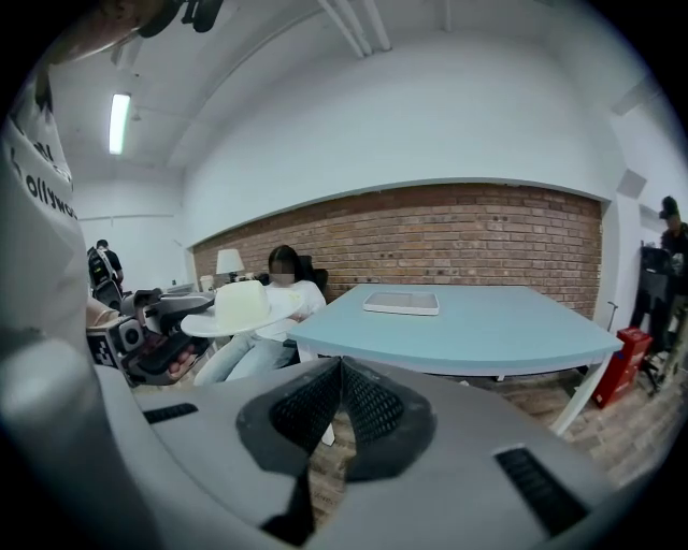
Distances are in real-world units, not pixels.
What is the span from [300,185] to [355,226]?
54.3 cm

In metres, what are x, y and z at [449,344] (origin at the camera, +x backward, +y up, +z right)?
(-0.374, -0.179, 0.291)

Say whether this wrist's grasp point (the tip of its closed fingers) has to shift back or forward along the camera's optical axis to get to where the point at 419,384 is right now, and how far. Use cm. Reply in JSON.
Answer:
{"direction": "back", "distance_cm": 3.7}

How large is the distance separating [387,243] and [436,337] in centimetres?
80.7

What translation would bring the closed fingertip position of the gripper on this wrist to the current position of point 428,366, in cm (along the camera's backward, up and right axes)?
(-23.9, -16.8, 22.1)

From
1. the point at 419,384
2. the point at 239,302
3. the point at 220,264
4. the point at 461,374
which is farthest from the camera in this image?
the point at 220,264

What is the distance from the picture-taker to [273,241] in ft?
5.034

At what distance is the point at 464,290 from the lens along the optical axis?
80.9cm

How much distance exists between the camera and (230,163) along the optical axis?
4.840ft

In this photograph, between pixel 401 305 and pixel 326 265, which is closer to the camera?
pixel 401 305

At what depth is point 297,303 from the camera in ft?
0.643

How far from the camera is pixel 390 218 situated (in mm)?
1061

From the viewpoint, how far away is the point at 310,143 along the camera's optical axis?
1.048m

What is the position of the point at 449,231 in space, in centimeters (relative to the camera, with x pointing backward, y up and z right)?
(-91.7, 30.1, 69.7)

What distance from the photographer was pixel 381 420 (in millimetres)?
65

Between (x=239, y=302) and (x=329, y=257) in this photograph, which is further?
(x=329, y=257)

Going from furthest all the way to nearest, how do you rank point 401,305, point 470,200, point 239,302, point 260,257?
point 260,257 → point 470,200 → point 401,305 → point 239,302

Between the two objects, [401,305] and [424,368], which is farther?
[401,305]

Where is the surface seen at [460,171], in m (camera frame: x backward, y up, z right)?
(-0.713, 0.616, 0.683)

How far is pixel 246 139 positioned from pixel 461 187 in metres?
2.116

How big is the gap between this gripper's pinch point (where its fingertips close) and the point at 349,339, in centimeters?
38.1

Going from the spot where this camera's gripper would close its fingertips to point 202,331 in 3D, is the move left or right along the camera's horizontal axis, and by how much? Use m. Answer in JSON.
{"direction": "left", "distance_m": 0.126}

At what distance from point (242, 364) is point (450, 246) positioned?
1.355 metres

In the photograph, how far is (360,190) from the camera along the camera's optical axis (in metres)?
1.016

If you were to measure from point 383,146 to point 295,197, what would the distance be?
74.6 centimetres

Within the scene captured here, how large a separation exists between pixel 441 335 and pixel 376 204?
0.956 meters

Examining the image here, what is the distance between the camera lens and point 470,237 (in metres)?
0.868
